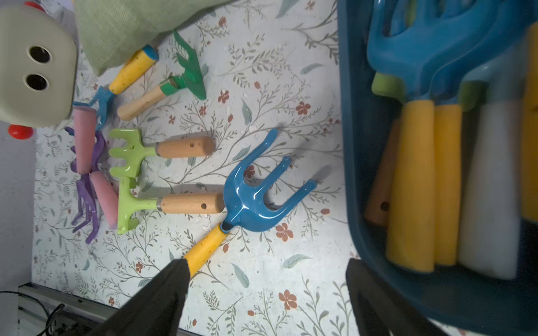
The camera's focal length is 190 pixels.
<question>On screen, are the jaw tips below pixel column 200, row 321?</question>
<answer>No.</answer>
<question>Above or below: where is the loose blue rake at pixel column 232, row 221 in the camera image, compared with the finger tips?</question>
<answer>Above.</answer>
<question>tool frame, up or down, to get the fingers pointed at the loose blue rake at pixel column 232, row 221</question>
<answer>Down.</answer>
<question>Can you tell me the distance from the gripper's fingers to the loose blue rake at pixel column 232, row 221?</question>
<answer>119 millimeters.</answer>
